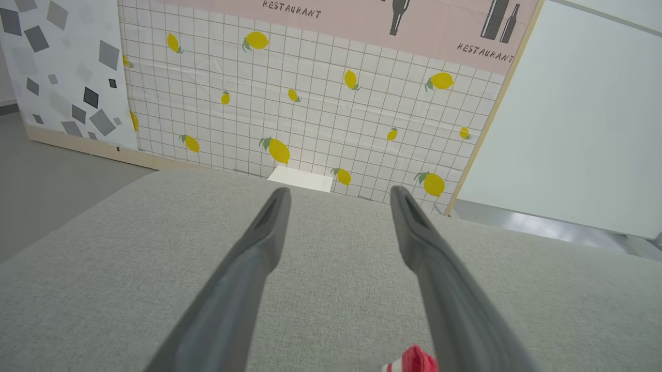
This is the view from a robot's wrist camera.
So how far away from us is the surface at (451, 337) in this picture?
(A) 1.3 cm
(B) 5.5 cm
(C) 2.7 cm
B
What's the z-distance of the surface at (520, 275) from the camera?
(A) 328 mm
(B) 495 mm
A
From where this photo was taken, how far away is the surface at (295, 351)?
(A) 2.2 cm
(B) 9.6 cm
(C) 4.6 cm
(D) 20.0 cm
D
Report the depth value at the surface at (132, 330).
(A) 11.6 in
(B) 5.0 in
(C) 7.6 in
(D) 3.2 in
C
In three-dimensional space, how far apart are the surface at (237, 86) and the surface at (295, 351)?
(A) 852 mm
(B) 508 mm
A
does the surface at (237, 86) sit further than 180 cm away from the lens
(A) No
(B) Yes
A
